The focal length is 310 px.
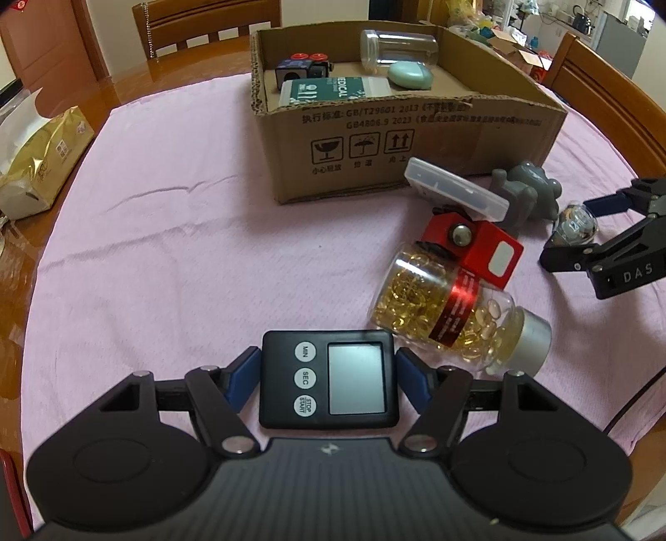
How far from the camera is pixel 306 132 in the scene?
6.48 inches

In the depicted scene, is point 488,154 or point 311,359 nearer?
point 311,359

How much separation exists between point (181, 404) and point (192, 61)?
1.796 feet

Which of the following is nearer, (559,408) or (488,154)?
(559,408)

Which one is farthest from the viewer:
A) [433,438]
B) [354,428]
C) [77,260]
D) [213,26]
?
[213,26]

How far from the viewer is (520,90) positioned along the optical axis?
218mm

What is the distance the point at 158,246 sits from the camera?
196 mm

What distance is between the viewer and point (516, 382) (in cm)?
8.0

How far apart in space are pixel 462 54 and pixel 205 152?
32.2cm

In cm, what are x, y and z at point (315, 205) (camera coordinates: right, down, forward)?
(-1.0, -5.2, 21.3)

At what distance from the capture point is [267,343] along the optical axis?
14.5 centimetres

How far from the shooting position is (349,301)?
0.18 meters

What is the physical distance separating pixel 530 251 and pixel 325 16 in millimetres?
2085

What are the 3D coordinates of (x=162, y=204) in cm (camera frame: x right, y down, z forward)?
(-13.2, -6.0, 21.6)

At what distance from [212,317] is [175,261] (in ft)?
0.17

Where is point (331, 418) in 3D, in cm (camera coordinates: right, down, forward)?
(0.1, 6.2, 13.0)

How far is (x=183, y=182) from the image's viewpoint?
228 millimetres

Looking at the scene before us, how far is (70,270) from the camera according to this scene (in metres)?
0.19

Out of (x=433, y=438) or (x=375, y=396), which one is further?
(x=375, y=396)

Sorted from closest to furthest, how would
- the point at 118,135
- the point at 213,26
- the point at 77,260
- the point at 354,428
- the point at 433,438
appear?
the point at 433,438 < the point at 354,428 < the point at 77,260 < the point at 118,135 < the point at 213,26

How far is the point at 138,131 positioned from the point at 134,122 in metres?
0.03

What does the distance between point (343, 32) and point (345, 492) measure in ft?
1.40

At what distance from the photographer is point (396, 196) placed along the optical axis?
0.719 feet
